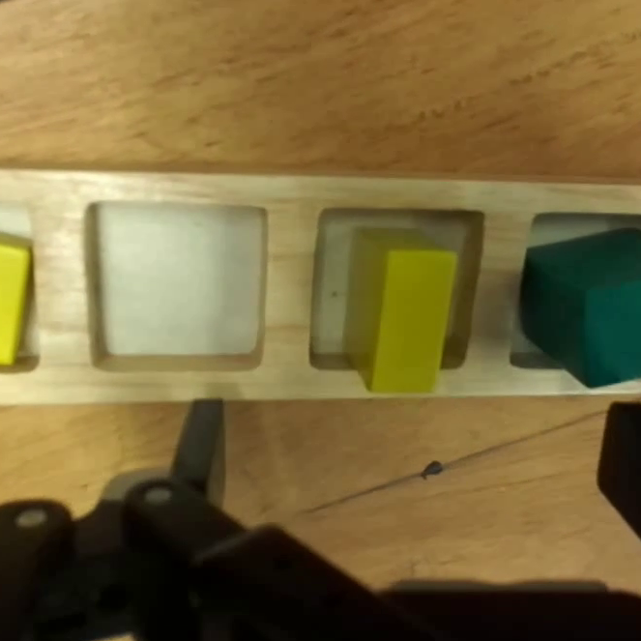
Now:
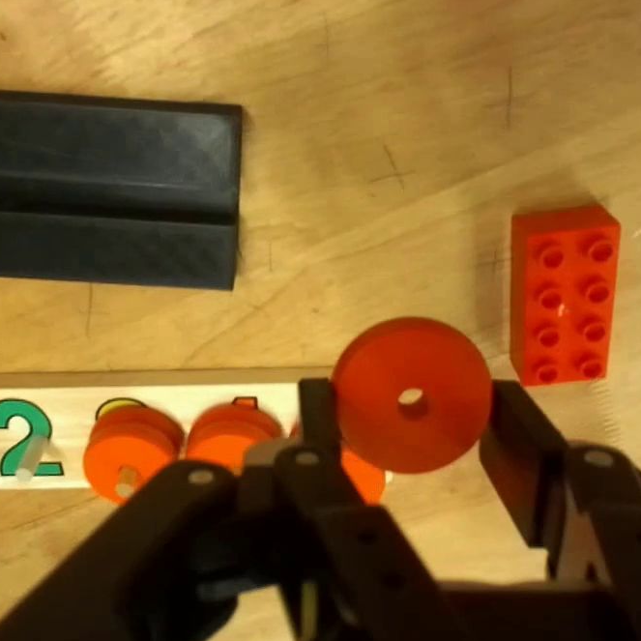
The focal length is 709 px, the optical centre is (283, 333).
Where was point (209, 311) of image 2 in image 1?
out of view
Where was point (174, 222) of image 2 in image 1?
out of view
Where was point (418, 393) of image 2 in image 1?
out of view
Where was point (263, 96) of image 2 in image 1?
out of view
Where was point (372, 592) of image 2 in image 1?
on the gripper
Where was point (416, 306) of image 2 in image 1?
out of view
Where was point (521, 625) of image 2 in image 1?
on the gripper
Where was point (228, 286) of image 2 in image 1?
out of view
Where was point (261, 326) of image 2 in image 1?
out of view
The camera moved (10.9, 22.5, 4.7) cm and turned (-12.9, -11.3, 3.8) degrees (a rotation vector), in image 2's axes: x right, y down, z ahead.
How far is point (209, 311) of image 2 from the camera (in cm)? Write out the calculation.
Match in image 1: out of view, so can't triangulate
Estimated depth: about 27.4 cm
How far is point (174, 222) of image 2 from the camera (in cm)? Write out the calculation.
Match in image 1: out of view, so can't triangulate
Estimated depth: about 24.2 cm
